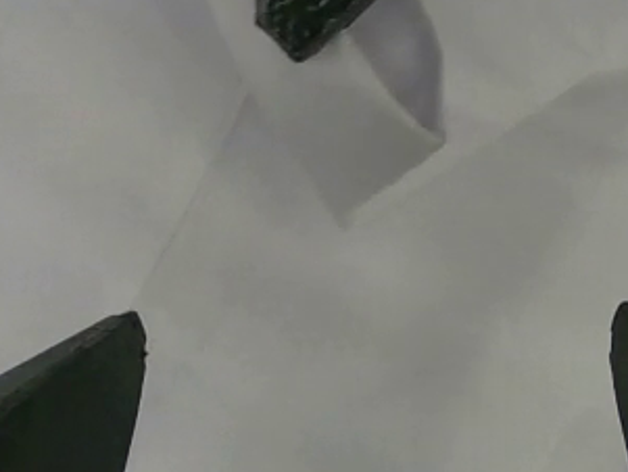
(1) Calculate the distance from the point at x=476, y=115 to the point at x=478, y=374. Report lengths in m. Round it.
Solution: ~0.09 m
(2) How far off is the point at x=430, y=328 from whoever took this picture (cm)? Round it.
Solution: ~28 cm
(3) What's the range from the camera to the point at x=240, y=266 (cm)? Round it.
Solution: ~29 cm
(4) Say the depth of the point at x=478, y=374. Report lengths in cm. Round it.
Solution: ~27 cm
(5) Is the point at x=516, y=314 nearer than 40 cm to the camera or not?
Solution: Yes
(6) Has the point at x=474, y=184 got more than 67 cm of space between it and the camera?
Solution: No
